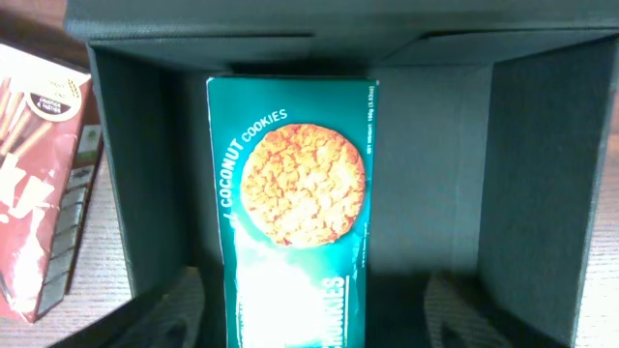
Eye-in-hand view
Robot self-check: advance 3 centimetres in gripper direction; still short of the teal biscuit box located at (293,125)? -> Yes.
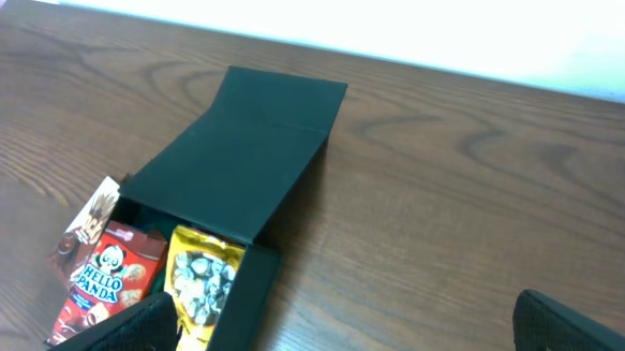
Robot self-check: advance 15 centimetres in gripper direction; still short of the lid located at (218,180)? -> Yes.
